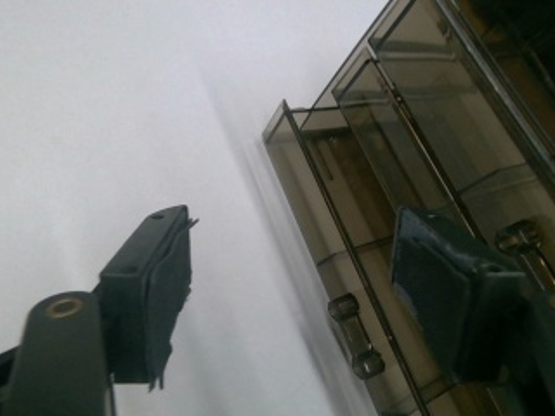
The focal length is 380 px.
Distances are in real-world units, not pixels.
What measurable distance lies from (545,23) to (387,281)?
0.510 feet

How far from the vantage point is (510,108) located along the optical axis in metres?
0.126

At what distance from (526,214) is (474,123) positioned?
3.6 centimetres

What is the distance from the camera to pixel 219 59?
8.98 inches

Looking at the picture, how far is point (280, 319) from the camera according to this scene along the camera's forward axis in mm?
173

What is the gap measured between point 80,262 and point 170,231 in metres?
0.083

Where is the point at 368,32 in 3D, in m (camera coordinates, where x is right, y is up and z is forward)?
(0.040, 0.078, 0.168)

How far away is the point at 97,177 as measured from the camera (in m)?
0.168

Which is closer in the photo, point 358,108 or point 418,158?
point 418,158

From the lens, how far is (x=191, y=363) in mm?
150

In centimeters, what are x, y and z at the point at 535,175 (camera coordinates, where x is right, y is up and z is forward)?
(8.2, 1.0, 12.4)

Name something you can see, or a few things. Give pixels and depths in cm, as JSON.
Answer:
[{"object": "slightly pulled-out bottom drawer", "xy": [344, 260], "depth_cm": 19.2}]

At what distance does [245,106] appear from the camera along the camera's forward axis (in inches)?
8.65

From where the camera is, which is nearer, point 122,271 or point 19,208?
point 122,271

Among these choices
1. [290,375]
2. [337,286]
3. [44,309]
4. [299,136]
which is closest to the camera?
[44,309]

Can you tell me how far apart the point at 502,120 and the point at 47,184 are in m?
0.178

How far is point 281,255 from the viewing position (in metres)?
0.187

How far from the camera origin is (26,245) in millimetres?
145
